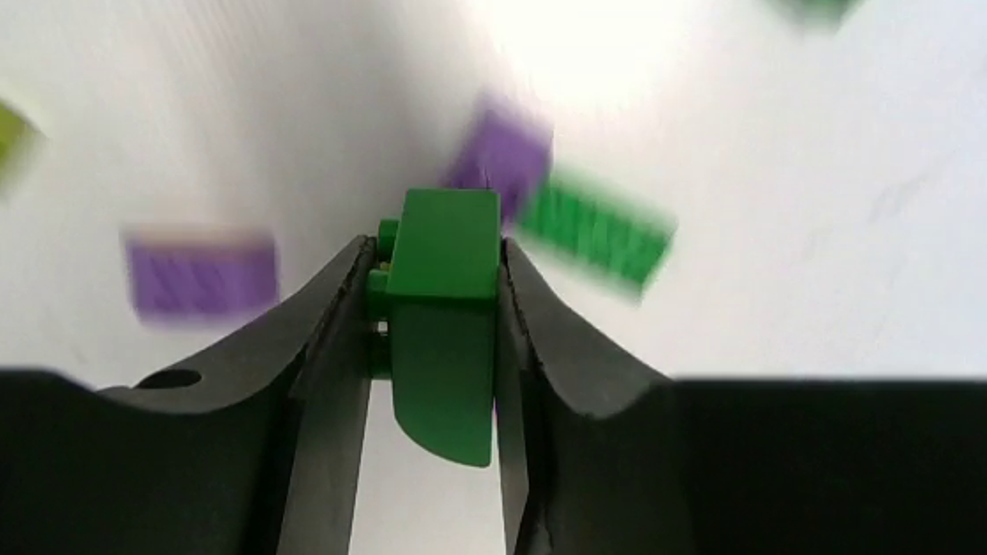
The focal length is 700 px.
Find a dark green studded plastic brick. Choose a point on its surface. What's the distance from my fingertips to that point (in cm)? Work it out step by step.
Where the fingertips would meet: pixel (436, 254), depth ≈ 14.9 cm
Dark green studded plastic brick: pixel (439, 343), depth ≈ 12.6 cm
Forward = object depth − fingertip depth = 12.6 − 14.9 = -2.3 cm
Right of the fingertips ≈ 0.2 cm
Down from the fingertips ≈ 1.4 cm
Total distance = √(forward² + right² + down²) = √((-2.3)² + 0.2² + 1.4²) = 2.7 cm
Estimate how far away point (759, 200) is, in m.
0.294
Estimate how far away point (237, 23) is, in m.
0.272
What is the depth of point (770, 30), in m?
0.275
